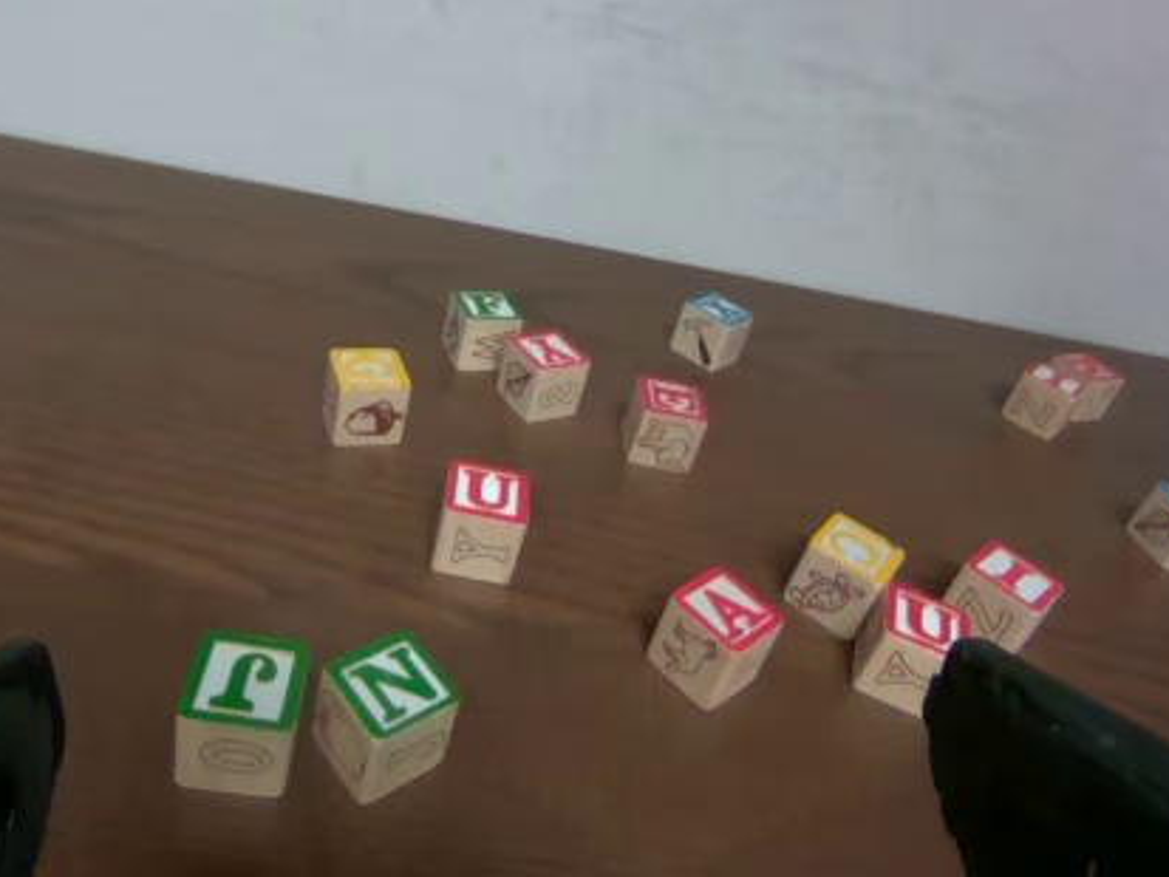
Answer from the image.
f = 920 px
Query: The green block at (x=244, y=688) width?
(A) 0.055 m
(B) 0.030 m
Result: B
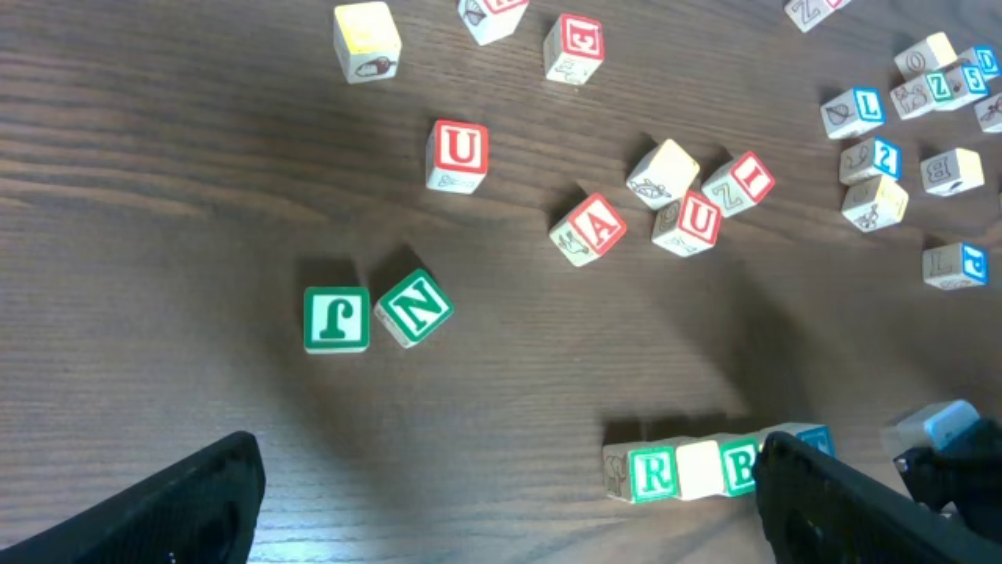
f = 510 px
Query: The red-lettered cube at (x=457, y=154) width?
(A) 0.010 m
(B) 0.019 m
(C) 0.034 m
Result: C
